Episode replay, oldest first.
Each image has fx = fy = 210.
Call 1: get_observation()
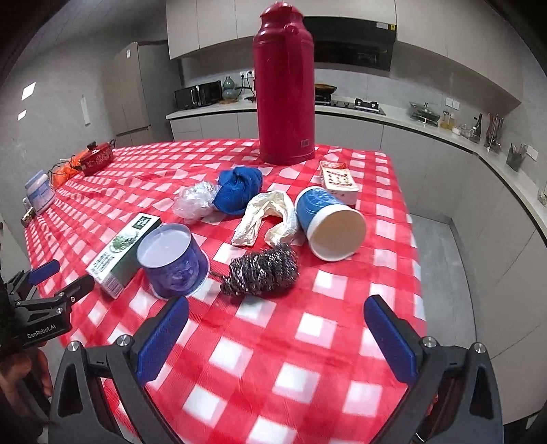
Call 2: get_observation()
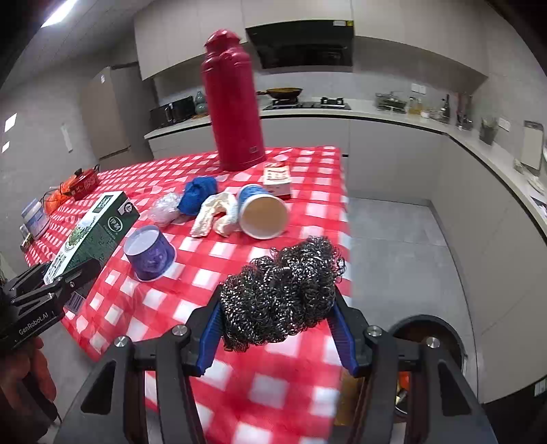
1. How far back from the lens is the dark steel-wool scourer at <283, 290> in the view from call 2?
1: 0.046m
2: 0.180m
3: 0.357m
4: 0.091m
4
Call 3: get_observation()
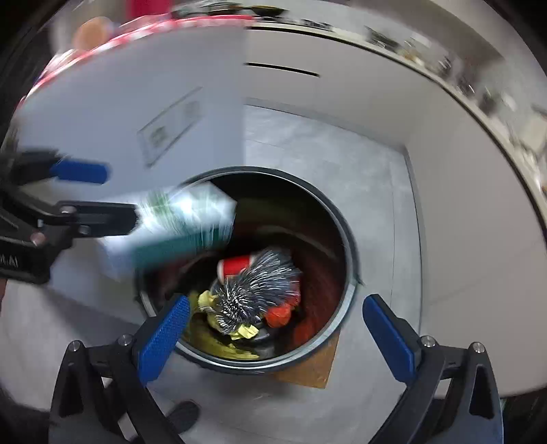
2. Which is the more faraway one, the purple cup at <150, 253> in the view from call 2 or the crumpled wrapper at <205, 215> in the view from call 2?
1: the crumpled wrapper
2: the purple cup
1
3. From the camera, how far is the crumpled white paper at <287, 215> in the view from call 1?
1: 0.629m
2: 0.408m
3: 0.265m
3
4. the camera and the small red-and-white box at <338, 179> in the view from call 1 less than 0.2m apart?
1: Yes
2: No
2
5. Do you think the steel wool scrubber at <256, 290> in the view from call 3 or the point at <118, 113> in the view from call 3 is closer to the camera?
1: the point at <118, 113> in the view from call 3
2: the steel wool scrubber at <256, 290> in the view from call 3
1
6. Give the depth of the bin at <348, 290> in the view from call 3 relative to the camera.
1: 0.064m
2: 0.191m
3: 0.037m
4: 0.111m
2
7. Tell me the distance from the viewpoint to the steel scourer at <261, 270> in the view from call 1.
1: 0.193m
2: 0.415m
1
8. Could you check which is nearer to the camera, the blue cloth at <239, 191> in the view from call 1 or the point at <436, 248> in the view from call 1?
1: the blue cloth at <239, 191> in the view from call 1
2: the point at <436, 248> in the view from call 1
1
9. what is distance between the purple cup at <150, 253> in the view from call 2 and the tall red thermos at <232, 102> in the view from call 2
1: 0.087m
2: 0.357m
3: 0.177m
2
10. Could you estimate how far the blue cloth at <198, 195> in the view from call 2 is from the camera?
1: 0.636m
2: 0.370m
2
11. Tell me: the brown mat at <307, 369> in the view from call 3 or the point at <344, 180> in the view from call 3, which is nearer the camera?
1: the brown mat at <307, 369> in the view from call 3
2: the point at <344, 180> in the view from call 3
1
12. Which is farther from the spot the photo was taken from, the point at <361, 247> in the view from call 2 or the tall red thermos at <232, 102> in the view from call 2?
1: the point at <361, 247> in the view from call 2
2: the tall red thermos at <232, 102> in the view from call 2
1
